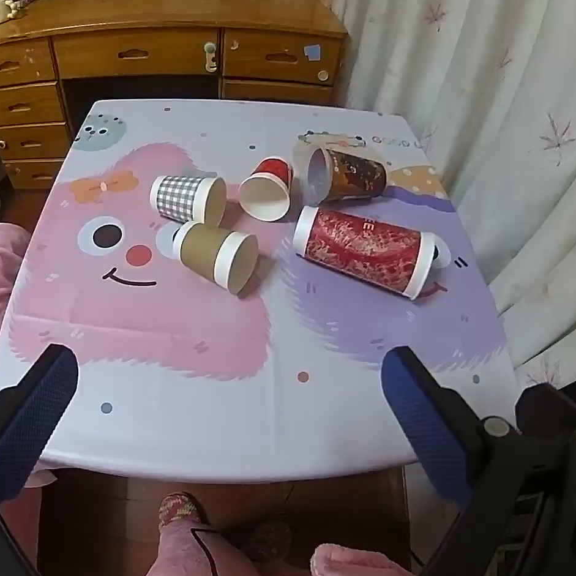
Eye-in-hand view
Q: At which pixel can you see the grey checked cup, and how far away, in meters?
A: (188, 198), 0.58 meters
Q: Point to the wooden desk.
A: (154, 37)
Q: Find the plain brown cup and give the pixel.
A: (218, 256)
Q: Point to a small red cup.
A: (267, 189)
